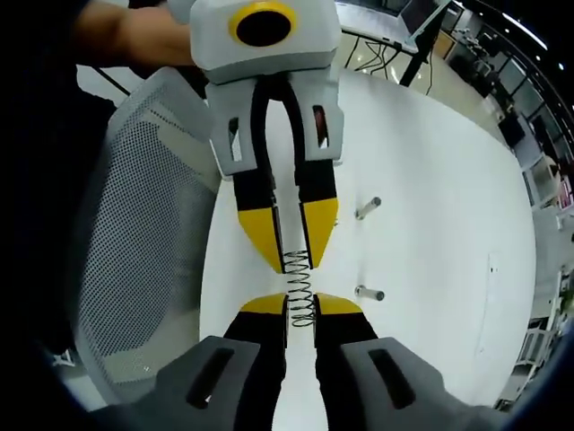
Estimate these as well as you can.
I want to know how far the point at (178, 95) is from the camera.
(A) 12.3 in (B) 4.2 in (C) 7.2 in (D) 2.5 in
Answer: C
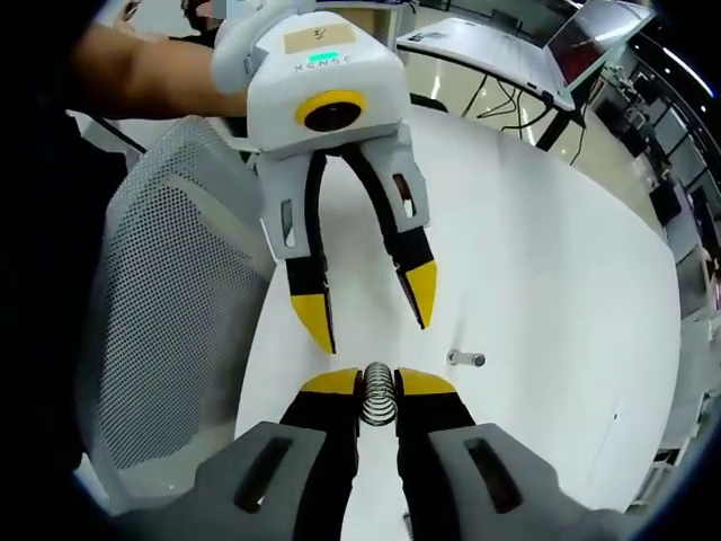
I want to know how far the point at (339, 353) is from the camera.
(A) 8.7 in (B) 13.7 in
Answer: A
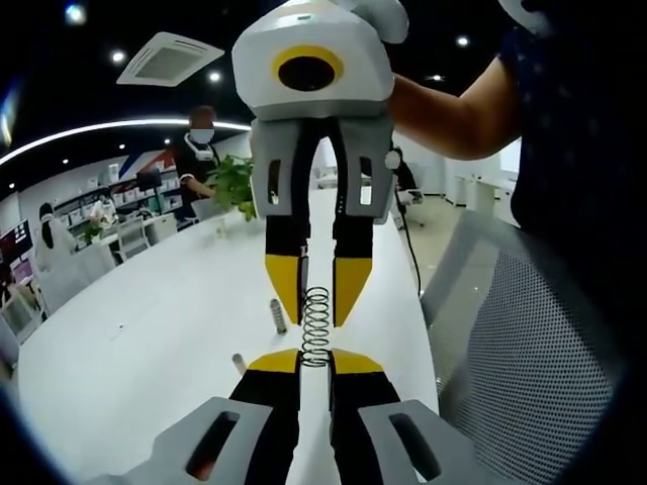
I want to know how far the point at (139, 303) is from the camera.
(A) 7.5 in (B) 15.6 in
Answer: B
